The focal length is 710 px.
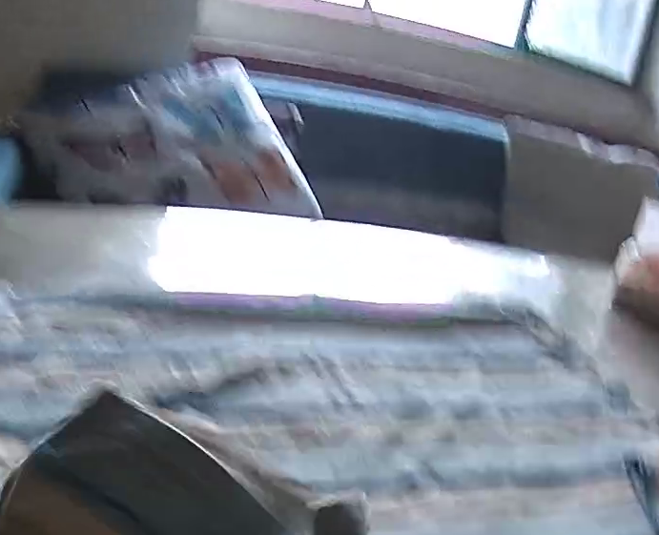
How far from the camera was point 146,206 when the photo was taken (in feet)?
4.994

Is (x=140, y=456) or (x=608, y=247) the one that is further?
(x=608, y=247)

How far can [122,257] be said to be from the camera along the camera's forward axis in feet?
1.747

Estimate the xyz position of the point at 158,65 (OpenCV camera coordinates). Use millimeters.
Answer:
(-486, -609, 1979)

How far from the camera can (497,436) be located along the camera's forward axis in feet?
1.227

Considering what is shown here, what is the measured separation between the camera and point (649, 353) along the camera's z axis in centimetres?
57.3

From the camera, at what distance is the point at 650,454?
0.387 meters

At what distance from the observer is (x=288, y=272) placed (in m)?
0.561

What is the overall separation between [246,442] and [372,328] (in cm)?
18.6

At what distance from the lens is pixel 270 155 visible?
1733 mm

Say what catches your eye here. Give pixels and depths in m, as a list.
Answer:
- butterfly-print pillow (189, 135): 1.650 m
- shirt (131, 488): 0.164 m

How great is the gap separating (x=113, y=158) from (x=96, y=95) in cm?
26.4

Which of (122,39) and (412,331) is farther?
(122,39)

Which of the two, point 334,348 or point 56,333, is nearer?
point 56,333

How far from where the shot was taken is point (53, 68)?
6.189ft

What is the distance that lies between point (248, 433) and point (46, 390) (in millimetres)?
105

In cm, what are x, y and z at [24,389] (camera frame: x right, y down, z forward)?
(-15.2, 5.4, 32.7)

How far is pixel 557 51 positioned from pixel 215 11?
150.3cm
